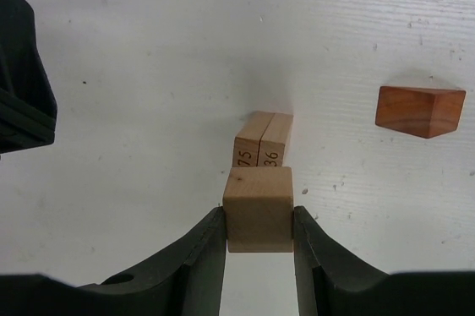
1. Comparing closeness to the camera, which of these claims is accurate: the reddish-brown wooden block at <425, 112> is nearer or the small tan cube at <258, 194> is nearer?
The small tan cube is nearer
2. Measuring horizontal pixel position from the image's left edge, is the reddish-brown wooden block at <425, 112> farther from that edge than the small tan cube at <258, 194>?
Yes
3. Which side edge of the image does the small tan cube at <258, 194> fail to be nearer to than the reddish-brown wooden block at <425, 112>, left or right?
Right
